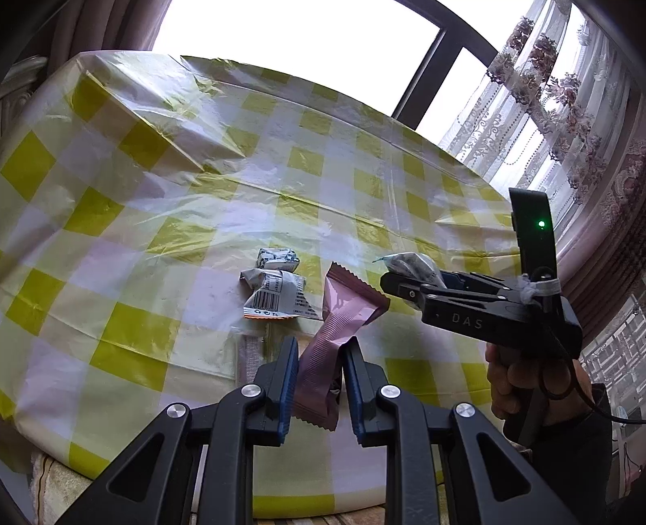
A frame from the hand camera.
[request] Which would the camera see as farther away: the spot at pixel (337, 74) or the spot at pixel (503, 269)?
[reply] spot at pixel (337, 74)
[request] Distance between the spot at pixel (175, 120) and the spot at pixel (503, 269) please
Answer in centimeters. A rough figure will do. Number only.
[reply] 58
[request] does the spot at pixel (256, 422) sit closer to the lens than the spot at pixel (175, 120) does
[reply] Yes
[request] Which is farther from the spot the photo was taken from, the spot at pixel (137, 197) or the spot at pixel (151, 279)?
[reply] spot at pixel (137, 197)
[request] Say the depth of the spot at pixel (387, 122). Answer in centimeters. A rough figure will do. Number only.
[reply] 49
